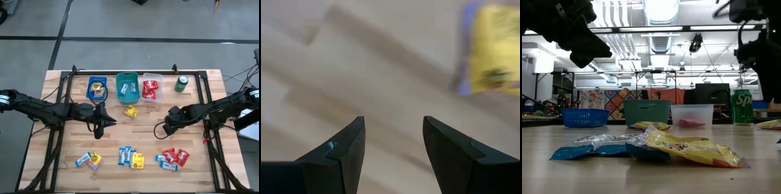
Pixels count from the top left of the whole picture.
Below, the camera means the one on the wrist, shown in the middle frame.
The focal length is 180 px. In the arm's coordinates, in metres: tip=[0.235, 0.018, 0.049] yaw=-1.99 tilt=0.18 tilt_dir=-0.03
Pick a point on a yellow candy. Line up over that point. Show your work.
Yellow candy: pixel (504, 49)
Going straight down, the gripper lands at: (397, 103)
Offset right in the image ≈ 0.086 m
Offset up in the image ≈ 0.049 m
Image right, in the arm's axes = (cos(yaw), sin(yaw)) = (cos(-1.99), sin(-1.99)) = (-0.407, -0.913)
Image up, in the arm's axes = (-sin(yaw), cos(yaw)) = (0.913, -0.407)
Move = offset right × image right + offset up × image up = 0.086 × (-0.407, -0.913) + 0.049 × (0.913, -0.407) = (0.010, -0.098) m
Target = tip + move = (0.235, 0.018) + (0.010, -0.098) = (0.245, -0.080) m
Length of the move = √(0.010² + (-0.098)²) = 0.099 m
Lined up already (within 0.02 m)? 0.099 ≥ 0.02, so no
